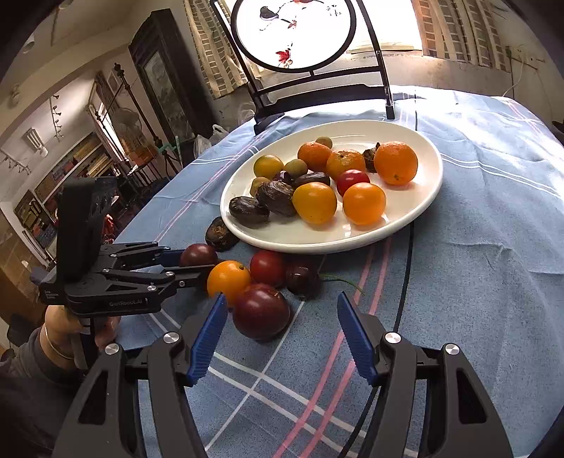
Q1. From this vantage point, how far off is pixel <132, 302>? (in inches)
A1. 4.8 in.

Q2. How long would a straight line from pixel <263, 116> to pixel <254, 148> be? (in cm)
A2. 21.9 cm.

